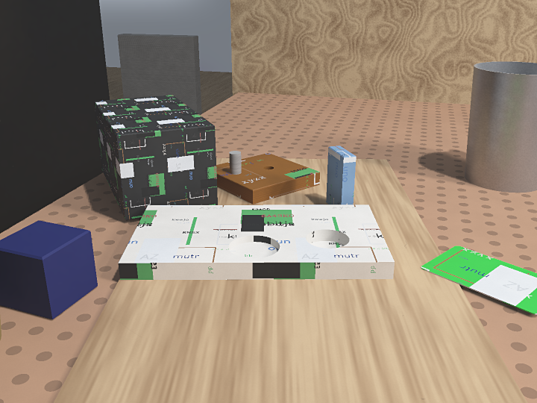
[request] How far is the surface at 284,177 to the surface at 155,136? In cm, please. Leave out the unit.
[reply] 14.1
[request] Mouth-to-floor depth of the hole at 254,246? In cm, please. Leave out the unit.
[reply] 0.6
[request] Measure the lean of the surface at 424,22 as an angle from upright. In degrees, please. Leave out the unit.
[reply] 0
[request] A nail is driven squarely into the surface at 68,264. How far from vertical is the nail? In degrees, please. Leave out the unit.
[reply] 90
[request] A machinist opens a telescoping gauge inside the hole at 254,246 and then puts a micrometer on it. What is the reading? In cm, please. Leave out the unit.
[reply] 3.8
